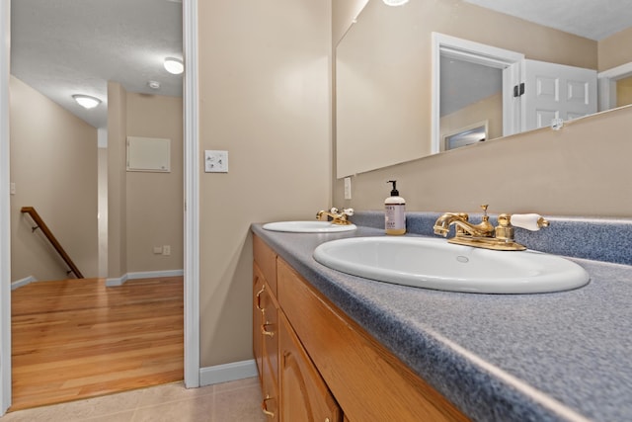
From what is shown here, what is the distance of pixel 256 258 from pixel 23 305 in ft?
8.87

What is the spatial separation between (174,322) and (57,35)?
8.60 ft

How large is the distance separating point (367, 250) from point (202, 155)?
1.05 meters

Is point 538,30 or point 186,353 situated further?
point 186,353

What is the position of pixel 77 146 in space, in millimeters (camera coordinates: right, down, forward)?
(-3670, -988, 4496)

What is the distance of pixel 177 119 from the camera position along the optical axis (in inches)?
148

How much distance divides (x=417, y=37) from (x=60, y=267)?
5.09m

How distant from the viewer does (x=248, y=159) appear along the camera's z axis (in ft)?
5.08

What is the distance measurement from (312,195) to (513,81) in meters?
1.11

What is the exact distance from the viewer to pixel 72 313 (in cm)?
247

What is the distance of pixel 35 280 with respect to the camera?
348 cm

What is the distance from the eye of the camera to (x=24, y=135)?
3.32 m

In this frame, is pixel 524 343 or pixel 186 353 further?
pixel 186 353

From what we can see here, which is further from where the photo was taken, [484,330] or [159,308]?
[159,308]

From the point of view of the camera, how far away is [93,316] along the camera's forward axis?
241cm

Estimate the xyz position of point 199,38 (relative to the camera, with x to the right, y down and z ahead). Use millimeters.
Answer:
(-578, -861, 1455)

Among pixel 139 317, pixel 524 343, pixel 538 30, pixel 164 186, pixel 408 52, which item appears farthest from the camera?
pixel 164 186

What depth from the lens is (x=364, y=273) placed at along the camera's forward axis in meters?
0.41

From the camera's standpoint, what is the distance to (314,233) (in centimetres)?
105

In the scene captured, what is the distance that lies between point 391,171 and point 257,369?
1155 mm

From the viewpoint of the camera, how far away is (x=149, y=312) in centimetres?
250

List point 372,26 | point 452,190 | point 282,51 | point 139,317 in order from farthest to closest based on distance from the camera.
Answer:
1. point 139,317
2. point 282,51
3. point 372,26
4. point 452,190

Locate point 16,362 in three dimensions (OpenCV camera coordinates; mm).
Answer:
(-1737, 876, 1693)
